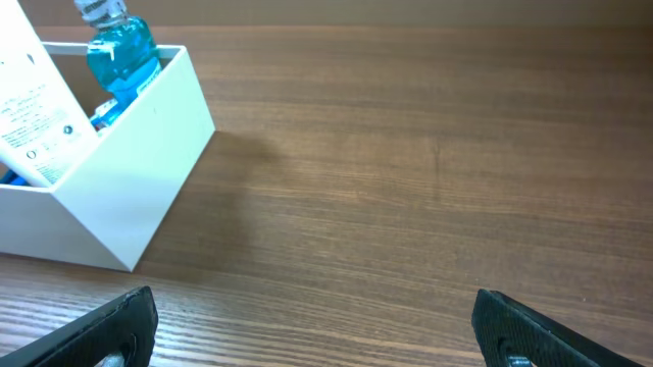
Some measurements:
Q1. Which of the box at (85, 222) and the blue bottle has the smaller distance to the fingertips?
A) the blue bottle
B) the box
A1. B) the box

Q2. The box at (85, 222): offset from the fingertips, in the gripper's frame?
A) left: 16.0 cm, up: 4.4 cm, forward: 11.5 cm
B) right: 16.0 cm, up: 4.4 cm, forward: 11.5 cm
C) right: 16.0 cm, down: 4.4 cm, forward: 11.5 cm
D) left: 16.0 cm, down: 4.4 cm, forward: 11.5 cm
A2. D) left: 16.0 cm, down: 4.4 cm, forward: 11.5 cm

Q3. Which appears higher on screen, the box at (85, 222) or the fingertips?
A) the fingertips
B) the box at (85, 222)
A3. B) the box at (85, 222)

